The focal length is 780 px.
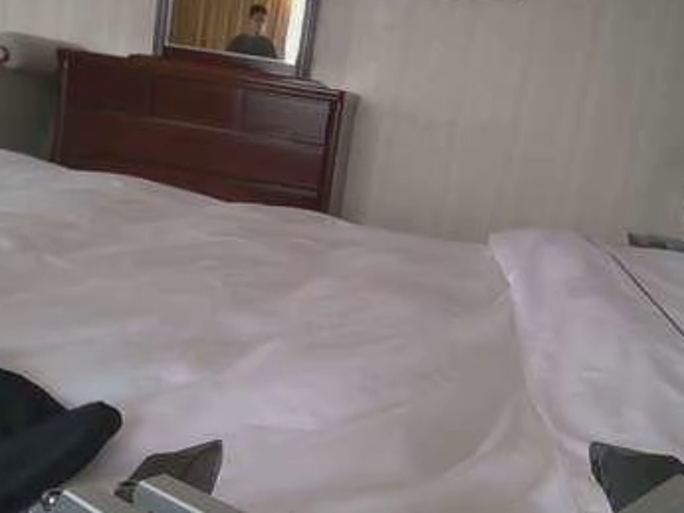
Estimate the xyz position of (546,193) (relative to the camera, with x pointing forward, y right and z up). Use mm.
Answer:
(3490, 925, 286)

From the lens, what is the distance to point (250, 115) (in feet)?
10.175

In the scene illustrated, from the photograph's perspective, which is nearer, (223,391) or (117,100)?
(223,391)

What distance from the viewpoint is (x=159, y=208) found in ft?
4.371

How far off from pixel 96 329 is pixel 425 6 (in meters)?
2.998

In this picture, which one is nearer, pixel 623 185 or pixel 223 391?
pixel 223 391

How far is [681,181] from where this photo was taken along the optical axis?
11.173ft

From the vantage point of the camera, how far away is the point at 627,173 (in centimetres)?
343.0

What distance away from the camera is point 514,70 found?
11.188 ft

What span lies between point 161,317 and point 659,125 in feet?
10.219

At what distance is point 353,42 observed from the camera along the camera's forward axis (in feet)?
11.389

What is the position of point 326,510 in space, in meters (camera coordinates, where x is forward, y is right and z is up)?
(0.468, -0.009, -0.155)

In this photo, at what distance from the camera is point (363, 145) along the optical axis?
3.550 m

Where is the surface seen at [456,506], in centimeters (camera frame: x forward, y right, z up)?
(49.7, 7.5, -16.3)

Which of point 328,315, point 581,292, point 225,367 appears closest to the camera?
point 225,367

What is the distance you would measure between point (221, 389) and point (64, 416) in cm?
14.5

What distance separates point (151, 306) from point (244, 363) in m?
0.163

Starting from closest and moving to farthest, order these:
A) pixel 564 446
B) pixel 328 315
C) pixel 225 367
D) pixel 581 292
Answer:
pixel 564 446, pixel 225 367, pixel 328 315, pixel 581 292

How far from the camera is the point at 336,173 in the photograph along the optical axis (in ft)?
10.411

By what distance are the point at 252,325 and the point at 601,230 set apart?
3009 mm

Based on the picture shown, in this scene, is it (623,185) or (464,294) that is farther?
(623,185)

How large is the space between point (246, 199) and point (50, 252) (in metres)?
2.216

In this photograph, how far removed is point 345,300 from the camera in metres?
0.905
